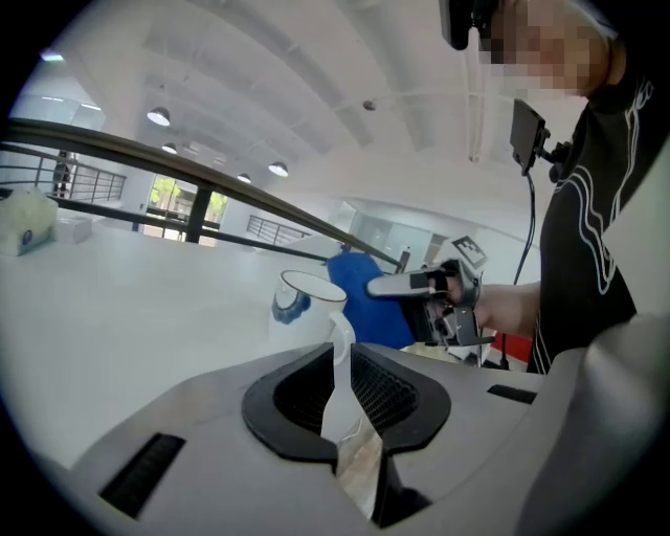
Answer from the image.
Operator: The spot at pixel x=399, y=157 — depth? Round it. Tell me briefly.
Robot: Close to 3.4m.
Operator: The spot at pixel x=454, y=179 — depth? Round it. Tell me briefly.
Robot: Close to 2.7m.
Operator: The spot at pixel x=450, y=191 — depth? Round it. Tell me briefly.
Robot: Close to 2.8m.
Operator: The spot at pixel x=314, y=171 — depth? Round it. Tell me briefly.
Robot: Close to 5.0m.
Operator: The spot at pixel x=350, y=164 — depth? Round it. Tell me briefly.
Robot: Close to 4.2m.
